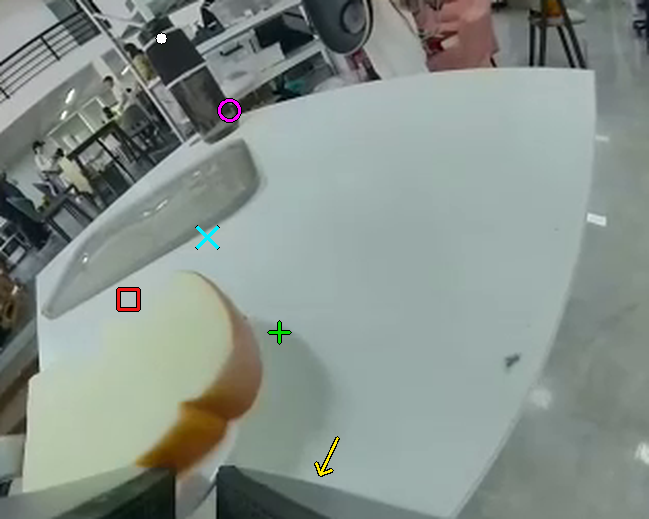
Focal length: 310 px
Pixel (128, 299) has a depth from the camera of 27.0 cm.
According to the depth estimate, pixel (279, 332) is 17.7 cm from the camera.
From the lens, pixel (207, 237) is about 30.0 cm away.
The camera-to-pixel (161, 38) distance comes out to 45.6 cm.
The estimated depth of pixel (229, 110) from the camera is 58.1 cm.
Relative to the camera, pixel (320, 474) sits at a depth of 11.1 cm.
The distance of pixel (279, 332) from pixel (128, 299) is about 19.3 cm.
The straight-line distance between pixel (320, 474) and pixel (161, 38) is 65.0 cm.
